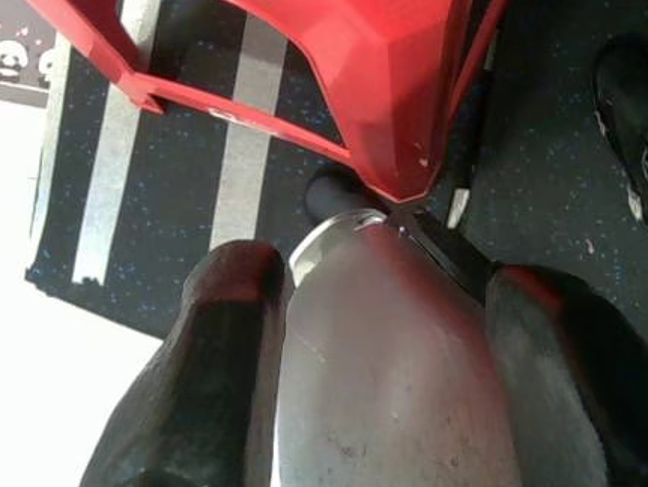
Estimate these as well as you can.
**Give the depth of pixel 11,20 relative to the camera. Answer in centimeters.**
64.4 cm.

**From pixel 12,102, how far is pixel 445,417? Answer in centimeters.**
67.9 cm.

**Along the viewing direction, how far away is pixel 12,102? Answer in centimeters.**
65.7 cm.

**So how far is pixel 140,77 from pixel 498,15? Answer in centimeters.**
34.2 cm.

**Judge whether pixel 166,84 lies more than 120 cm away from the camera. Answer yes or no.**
No.

